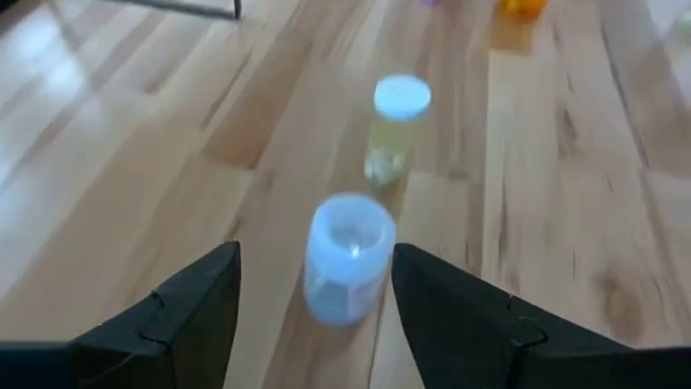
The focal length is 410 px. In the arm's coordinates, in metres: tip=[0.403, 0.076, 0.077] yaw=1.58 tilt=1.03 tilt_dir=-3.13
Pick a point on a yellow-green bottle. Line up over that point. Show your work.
Yellow-green bottle: pixel (396, 125)
Spot straight below the gripper: (313, 367)
Gap right in the image ≈ 0.043 m
Gap up in the image ≈ 0.100 m
Image right, in the arm's axes = (cos(yaw), sin(yaw)) = (cos(1.58), sin(1.58)) = (-0.009, 1.000)
Image up, in the arm's axes = (-sin(yaw), cos(yaw)) = (-1.000, -0.009)
Move = gap right * image right + gap up * image up = 0.043 * (-0.009, 1.000) + 0.100 * (-1.000, -0.009) = (-0.100, 0.042) m
New position = tip + move = (0.403, 0.076) + (-0.100, 0.042) = (0.303, 0.118) m
Distance to move = sqrt((-0.100)^2 + 0.042^2) = 0.108 m
Already lined up (within 0.02 m)? 0.108 >= 0.02, so no
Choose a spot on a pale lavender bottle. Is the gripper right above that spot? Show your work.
Pale lavender bottle: pixel (348, 261)
Spot straight below the gripper: (313, 367)
Gap right in the image ≈ 0.012 m
Gap up in the image ≈ 0.022 m
Image right, in the arm's axes = (cos(yaw), sin(yaw)) = (cos(1.58), sin(1.58)) = (-0.009, 1.000)
Image up, in the arm's axes = (-sin(yaw), cos(yaw)) = (-1.000, -0.009)
Move = gap right * image right + gap up * image up = 0.012 * (-0.009, 1.000) + 0.022 * (-1.000, -0.009) = (-0.022, 0.012) m
New position = tip + move = (0.403, 0.076) + (-0.022, 0.012) = (0.381, 0.088) m
Distance to move = sqrt((-0.022)^2 + 0.012^2) = 0.025 m
Lined up (within 0.02 m)? 0.025 >= 0.02, so no
